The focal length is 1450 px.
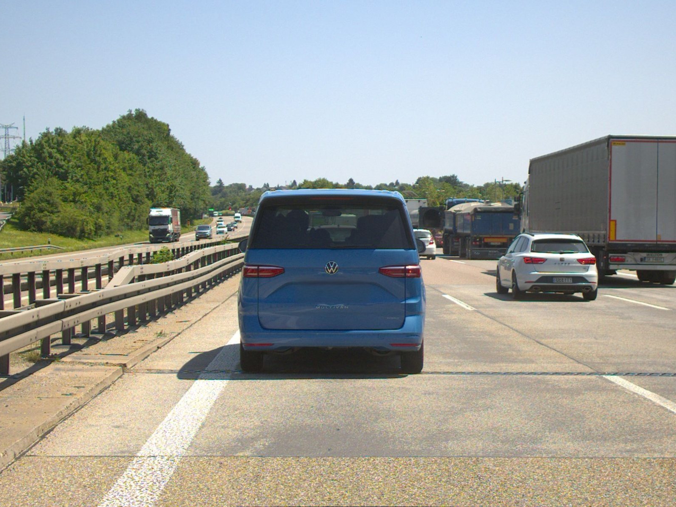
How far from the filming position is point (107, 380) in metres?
13.1

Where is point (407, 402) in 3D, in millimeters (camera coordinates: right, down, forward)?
(580, 1231, 12088)

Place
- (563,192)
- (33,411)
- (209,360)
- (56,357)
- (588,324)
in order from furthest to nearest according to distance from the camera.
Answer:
1. (563,192)
2. (588,324)
3. (209,360)
4. (56,357)
5. (33,411)

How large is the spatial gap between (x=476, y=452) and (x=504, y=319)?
1376 centimetres

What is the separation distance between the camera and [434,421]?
10950mm

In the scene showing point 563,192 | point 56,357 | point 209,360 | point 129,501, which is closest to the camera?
point 129,501

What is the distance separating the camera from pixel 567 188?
4592 cm

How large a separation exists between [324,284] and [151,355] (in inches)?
122

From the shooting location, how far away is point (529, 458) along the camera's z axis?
9.38 m

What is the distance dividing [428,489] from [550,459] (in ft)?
4.62

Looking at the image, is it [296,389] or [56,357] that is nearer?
[296,389]

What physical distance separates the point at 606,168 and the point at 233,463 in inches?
1260

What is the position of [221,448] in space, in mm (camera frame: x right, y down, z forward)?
(-777, 1283, 9618)

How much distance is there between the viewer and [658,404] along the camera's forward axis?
12.1m

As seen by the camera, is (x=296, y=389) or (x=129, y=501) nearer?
(x=129, y=501)

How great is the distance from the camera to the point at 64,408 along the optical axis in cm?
1100

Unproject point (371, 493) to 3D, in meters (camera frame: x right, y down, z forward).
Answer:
(0.18, 1.34, 8.11)

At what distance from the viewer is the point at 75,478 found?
8500 mm

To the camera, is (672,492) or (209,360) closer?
(672,492)

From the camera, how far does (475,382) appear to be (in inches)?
540

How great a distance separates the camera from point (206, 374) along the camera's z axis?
1426 cm

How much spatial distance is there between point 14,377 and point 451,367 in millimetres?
4593

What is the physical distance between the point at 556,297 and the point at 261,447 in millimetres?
21332
